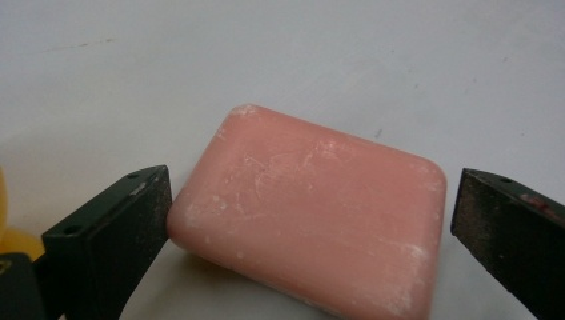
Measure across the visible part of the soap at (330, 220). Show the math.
Physical size: about 7.4 cm
Opposite edges: (190, 176), (438, 254)
Apparent size = sqrt((438 - 190)^2 + (254 - 176)^2) = 260 px
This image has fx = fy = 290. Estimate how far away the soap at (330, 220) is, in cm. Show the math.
Depth = focal length * physical size / apparent size = 290 * 7.4 / 260 = 8.3 cm
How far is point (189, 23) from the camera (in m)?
0.166
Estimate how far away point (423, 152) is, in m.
0.122
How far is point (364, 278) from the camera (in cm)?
7.3
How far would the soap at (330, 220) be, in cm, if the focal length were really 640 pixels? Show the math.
Depth = focal length * physical size / apparent size = 640 * 7.4 / 260 = 18.2 cm
